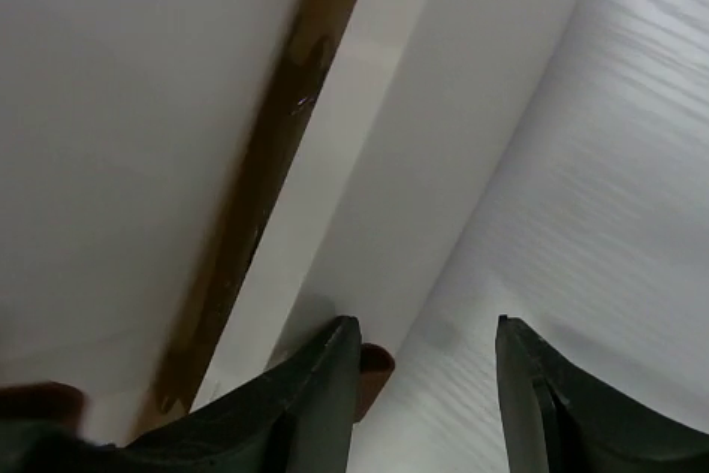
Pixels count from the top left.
<question>Which way must you shift to be aligned with the dark-red handle at (376, 365): left or right? Use a full sentence.</question>
<answer>The side of the gripper that the dark-red handle at (376, 365) is on is the left.</answer>
